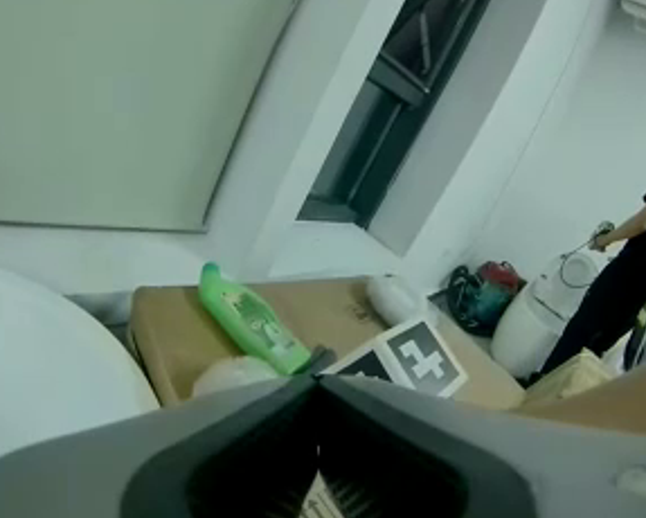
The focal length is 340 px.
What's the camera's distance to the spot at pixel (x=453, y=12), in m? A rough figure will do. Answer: About 1.15 m
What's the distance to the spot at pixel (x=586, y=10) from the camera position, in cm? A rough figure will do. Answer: About 126 cm
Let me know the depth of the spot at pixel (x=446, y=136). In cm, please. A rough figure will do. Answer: About 129 cm
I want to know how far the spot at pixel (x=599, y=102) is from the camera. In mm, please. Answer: About 1881 mm
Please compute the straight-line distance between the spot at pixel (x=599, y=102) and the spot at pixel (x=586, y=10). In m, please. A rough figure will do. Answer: About 0.88 m
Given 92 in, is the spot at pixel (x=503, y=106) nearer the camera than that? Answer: Yes
